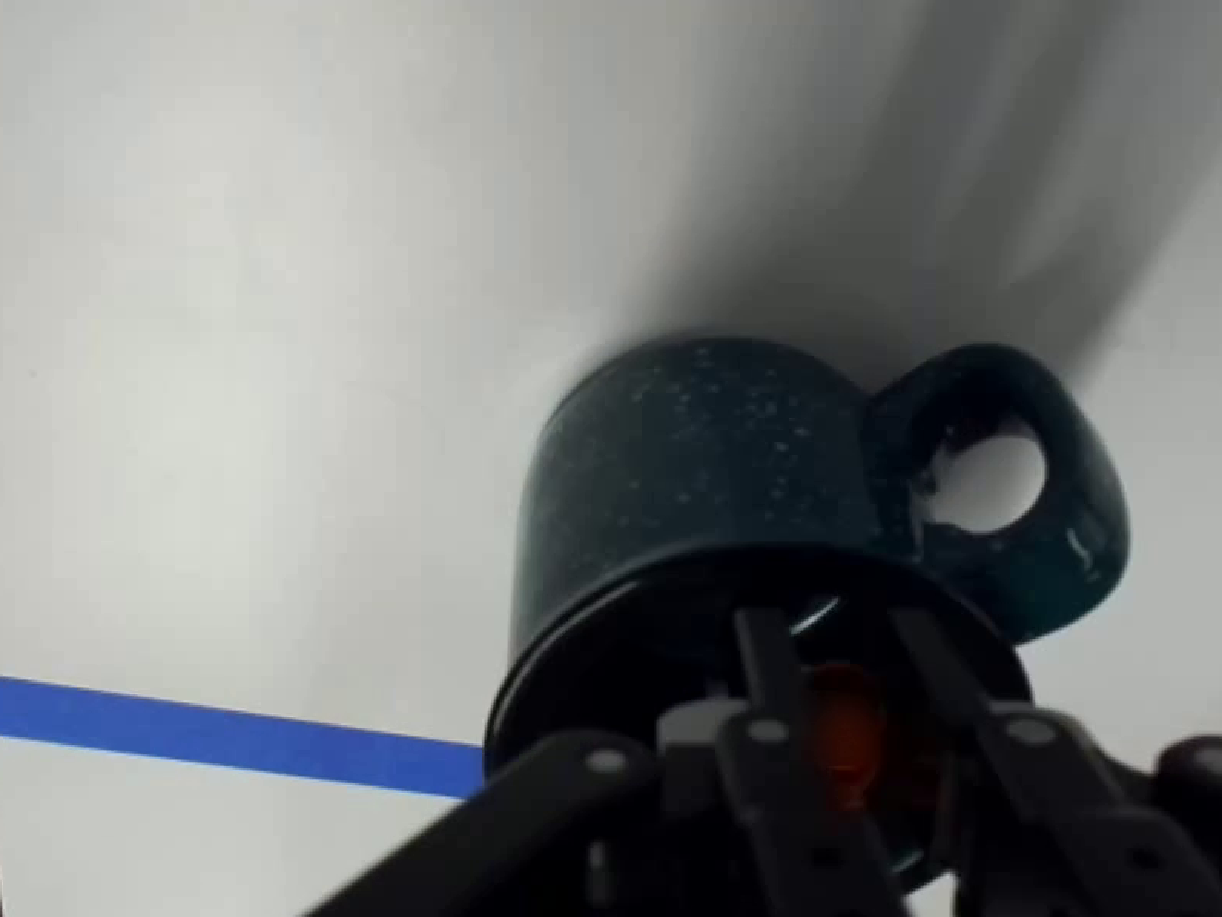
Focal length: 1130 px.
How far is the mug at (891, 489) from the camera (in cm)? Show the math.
True size: about 12.1 cm
Opposite edges: (524, 497), (1118, 485)
Apparent size = sqrt((1118 - 524)^2 + (497 - 485)^2) = 594 px
Distance = focal length * true size / apparent size = 1130 * 12.1 / 594 = 23.0 cm
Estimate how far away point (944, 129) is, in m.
0.23
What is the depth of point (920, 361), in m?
0.27
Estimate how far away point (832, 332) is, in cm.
26.2
